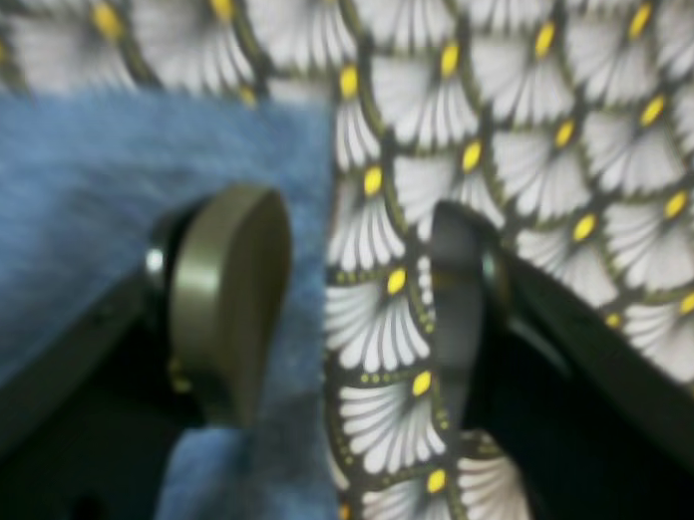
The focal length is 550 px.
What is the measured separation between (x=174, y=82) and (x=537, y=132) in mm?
95

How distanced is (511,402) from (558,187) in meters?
0.083

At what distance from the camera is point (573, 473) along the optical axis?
0.236ft

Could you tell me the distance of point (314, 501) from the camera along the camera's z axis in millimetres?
132

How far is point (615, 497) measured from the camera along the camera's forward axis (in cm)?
6.3

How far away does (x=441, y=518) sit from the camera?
5.49 inches

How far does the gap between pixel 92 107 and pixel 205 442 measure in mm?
84

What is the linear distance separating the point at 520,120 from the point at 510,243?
3.4 cm

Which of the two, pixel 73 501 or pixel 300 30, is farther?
pixel 300 30

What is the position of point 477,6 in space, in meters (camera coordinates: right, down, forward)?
(0.035, -0.068, 0.149)

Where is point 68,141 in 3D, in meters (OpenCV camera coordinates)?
(-0.065, -0.027, 0.128)

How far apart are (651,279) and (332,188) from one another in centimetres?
9.4

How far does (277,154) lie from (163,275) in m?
0.062

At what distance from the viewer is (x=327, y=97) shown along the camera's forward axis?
0.460 feet

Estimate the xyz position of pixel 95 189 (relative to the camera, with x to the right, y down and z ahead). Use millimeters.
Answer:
(-58, -16, 127)

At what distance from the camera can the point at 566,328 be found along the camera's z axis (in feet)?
0.250

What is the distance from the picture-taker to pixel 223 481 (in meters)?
0.128

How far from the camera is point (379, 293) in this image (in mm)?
140

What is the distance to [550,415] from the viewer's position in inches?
3.00

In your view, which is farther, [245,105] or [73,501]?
[245,105]
